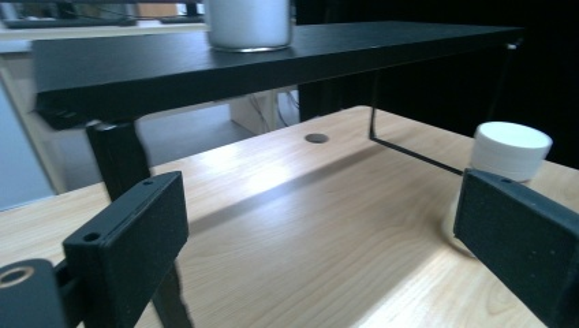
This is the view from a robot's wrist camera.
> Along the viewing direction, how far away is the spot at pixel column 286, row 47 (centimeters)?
Roughly 24.4 cm from the viewpoint.
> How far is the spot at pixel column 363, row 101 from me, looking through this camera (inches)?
It's about 68.7 in away.
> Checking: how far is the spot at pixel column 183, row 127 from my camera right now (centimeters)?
The camera is 253.1 cm from the spot at pixel column 183, row 127.
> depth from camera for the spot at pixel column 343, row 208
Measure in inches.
Its depth is about 19.3 in.
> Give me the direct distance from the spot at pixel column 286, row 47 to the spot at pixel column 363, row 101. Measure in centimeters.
Best guess: 158.8 cm.
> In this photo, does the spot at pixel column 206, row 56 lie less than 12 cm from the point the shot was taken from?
no
